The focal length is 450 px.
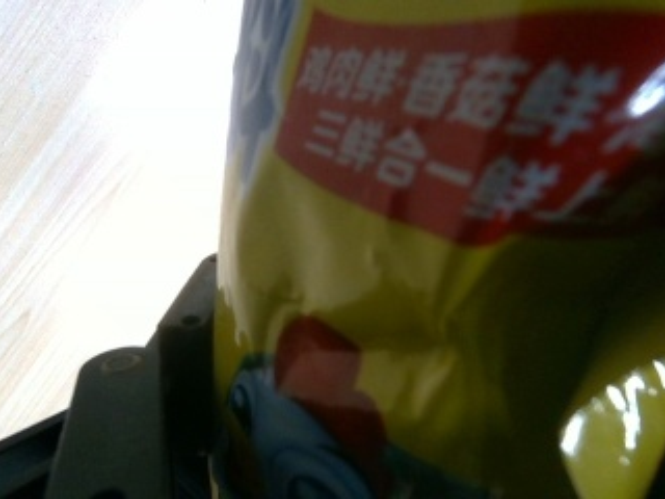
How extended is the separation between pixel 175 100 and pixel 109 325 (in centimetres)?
14.7

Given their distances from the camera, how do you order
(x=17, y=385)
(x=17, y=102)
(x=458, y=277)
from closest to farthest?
(x=458, y=277) < (x=17, y=102) < (x=17, y=385)

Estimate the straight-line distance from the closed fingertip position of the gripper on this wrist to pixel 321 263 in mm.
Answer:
51

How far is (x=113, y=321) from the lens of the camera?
282 millimetres

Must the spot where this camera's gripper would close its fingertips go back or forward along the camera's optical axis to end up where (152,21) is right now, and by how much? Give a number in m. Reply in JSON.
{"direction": "forward", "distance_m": 0.095}

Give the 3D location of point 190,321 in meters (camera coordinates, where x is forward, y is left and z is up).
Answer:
(0.089, 0.028, -0.014)

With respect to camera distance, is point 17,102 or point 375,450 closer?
point 375,450

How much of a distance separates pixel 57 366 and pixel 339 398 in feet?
0.885

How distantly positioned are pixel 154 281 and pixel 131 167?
8.8cm

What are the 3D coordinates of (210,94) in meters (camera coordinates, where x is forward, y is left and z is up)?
(0.245, 0.067, 0.085)

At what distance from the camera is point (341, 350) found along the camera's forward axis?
6.2 cm

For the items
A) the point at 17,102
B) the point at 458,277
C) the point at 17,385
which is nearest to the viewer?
the point at 458,277

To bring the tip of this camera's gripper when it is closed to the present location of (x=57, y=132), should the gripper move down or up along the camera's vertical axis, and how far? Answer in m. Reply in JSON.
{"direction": "up", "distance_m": 0.059}

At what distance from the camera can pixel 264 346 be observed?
69mm

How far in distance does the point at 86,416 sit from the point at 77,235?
0.194 metres

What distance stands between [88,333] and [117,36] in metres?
0.173

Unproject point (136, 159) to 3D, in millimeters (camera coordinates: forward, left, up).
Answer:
(231, 102, 47)

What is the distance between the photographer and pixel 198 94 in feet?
0.788

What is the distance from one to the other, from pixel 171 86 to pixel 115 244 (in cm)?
9.3

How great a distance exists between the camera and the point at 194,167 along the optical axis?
0.862ft

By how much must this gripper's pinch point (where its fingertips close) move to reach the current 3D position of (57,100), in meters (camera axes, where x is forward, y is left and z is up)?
(0.079, 0.125, 0.071)

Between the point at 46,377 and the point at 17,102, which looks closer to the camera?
the point at 17,102

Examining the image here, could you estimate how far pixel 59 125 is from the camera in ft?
0.647

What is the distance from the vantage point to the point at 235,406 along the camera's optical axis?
2.94 inches

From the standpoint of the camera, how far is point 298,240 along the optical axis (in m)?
0.065

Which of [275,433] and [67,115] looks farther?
[67,115]

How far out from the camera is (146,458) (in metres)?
0.058
